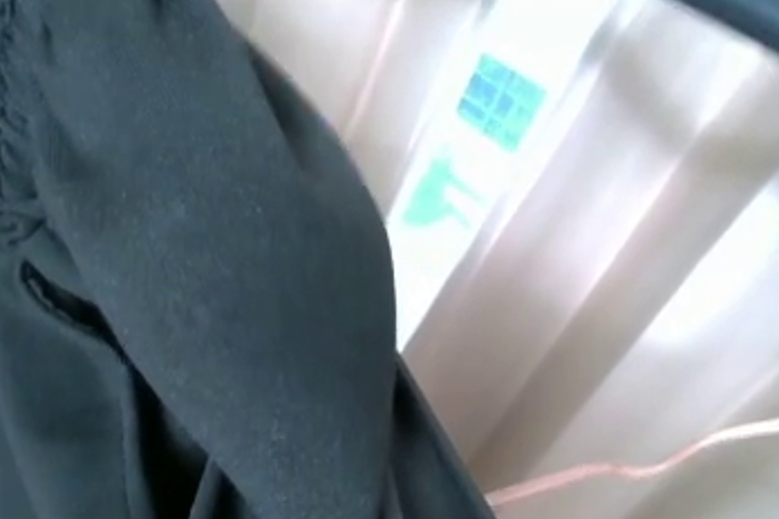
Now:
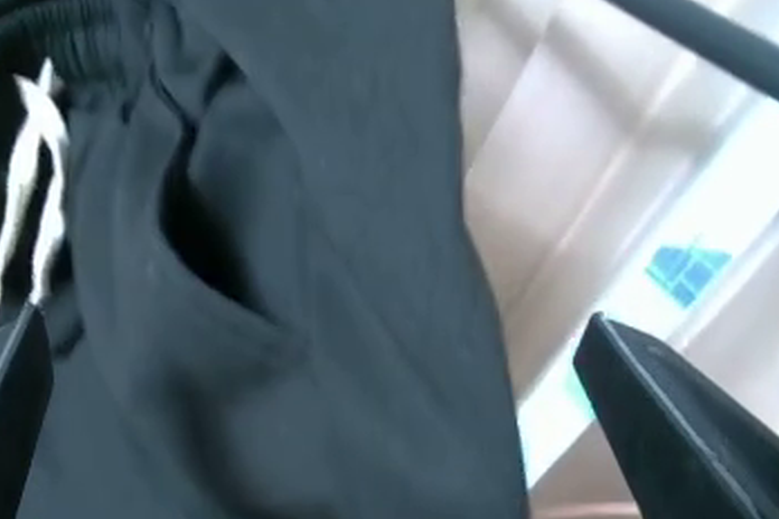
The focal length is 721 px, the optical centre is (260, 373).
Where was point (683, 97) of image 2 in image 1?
out of view
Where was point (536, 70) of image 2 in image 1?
out of view
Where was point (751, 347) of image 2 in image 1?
[567, 194]
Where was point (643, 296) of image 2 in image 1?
[453, 156]
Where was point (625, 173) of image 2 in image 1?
[410, 24]
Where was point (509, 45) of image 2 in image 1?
out of view
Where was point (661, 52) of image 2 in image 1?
out of view
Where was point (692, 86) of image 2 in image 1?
out of view
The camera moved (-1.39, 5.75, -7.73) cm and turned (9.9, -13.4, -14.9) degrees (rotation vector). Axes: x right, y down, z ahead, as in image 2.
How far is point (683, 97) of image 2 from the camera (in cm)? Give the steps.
Match in image 1: out of view, so can't triangulate
Depth ≈ 66.3 cm
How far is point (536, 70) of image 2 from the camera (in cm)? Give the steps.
Match in image 1: out of view, so can't triangulate
Depth ≈ 80.5 cm
